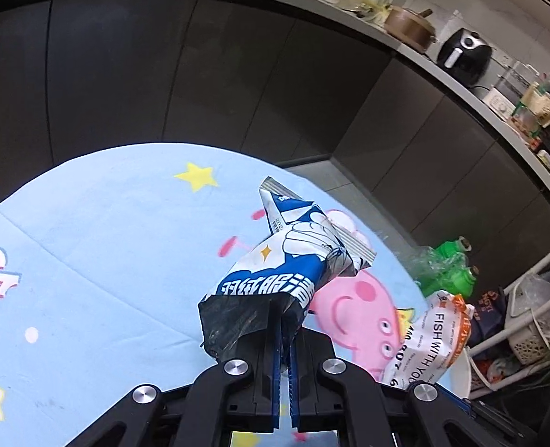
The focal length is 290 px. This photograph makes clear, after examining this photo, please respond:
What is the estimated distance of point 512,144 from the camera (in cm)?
87.8

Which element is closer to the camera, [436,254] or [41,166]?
[41,166]

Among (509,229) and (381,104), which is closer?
(509,229)

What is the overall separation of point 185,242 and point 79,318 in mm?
126

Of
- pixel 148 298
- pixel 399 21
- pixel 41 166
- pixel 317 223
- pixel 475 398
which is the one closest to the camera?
pixel 317 223

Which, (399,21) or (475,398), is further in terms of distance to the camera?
(399,21)

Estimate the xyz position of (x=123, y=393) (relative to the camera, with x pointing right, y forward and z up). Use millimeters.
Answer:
(-113, 167, -123)

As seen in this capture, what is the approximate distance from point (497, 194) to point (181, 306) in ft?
4.29

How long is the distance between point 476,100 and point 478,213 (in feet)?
1.66

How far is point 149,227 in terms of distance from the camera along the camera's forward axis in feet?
0.89

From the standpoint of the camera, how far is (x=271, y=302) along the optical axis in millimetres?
94

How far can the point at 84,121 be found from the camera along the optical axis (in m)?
0.58

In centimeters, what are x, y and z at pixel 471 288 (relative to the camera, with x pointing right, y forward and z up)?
(70.8, 86.1, -22.3)

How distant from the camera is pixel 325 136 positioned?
4.657ft

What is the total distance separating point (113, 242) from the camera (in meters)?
0.24

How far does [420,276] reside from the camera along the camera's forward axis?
0.96 m

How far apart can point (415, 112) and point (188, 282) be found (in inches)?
51.92

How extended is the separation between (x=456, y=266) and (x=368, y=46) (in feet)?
3.11

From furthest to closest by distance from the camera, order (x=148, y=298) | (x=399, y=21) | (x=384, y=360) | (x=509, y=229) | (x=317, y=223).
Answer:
1. (x=399, y=21)
2. (x=509, y=229)
3. (x=384, y=360)
4. (x=148, y=298)
5. (x=317, y=223)

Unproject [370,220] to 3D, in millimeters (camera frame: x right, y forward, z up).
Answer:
(481, 1428, 20)

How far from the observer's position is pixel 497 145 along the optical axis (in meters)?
0.94

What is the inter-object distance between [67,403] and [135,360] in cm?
6.9

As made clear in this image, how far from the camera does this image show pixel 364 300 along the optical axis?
0.31 m
